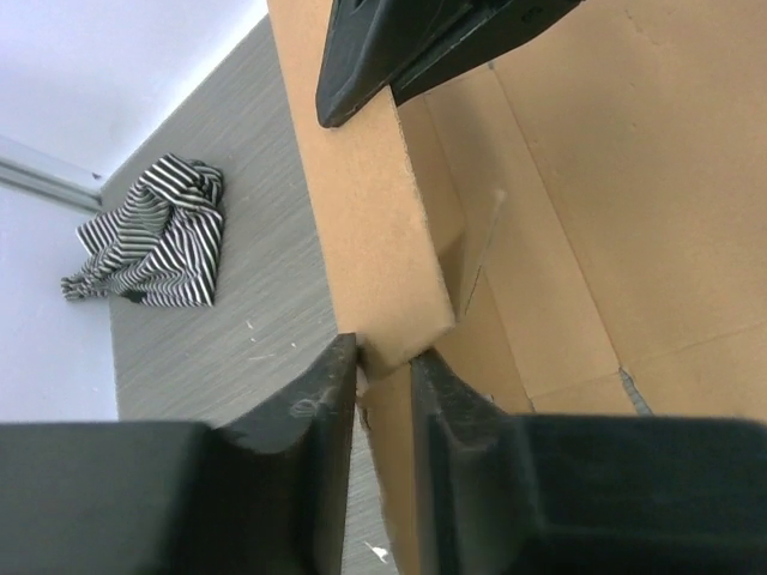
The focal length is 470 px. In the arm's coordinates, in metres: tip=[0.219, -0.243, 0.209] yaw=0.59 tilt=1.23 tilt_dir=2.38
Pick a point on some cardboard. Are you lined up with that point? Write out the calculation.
Cardboard: pixel (616, 132)
Spot straight below the gripper: (377, 343)
Offset right in the image ≈ 0.070 m
Offset up in the image ≈ 0.165 m
Image right, in the arm's axes = (cos(yaw), sin(yaw)) = (cos(0.59), sin(0.59)) = (0.831, 0.556)
Image up, in the arm's axes = (-sin(yaw), cos(yaw)) = (-0.556, 0.831)
Move = offset right × image right + offset up × image up = 0.070 × (0.831, 0.556) + 0.165 × (-0.556, 0.831) = (-0.034, 0.176) m
New position = tip + move = (0.219, -0.243) + (-0.034, 0.176) = (0.185, -0.067) m
Length of the move = √((-0.034)² + 0.176²) = 0.179 m
Lined up (within 0.02 m)? 0.179 ≥ 0.02, so no
